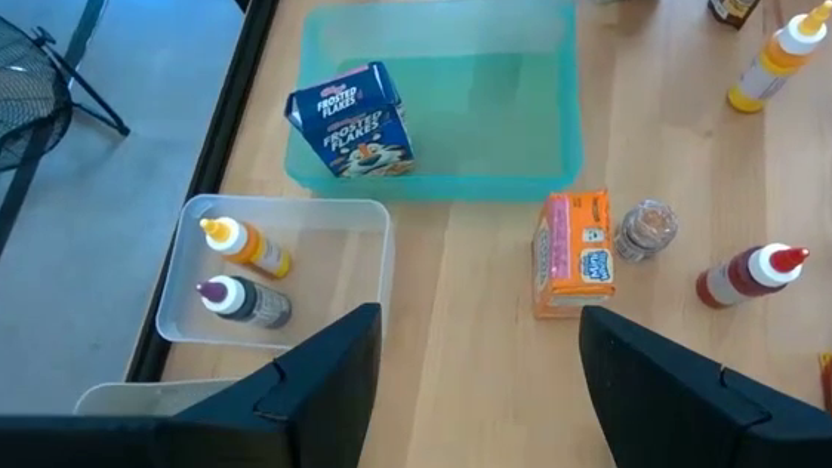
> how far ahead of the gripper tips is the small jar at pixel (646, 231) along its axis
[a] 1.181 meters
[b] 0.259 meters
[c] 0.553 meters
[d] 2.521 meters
b
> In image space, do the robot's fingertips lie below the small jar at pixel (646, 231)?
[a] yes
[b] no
a
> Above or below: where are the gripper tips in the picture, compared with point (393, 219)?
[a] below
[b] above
a
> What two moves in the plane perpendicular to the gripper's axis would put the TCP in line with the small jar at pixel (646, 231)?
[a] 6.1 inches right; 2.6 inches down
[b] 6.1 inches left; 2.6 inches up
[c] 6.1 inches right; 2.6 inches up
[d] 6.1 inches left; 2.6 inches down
a
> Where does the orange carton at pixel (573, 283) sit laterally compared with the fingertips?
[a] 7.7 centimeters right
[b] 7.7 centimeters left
a
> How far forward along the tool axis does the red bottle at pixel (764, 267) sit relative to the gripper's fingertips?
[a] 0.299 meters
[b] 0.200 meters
b
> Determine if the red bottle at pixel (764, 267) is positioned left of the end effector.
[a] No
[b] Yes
a
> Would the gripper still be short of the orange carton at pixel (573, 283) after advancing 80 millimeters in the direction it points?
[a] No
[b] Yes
b
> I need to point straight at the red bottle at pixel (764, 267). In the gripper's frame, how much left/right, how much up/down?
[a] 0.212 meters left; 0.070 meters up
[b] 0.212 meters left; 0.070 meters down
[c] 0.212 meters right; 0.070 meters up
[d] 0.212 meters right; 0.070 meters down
d
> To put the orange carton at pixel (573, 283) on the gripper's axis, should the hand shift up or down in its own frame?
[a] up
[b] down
b
